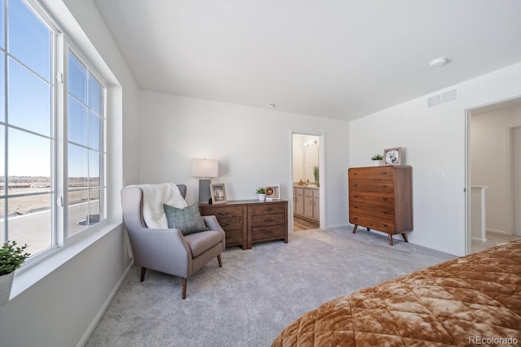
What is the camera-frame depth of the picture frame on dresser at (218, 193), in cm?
314.3
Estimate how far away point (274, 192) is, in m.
3.656
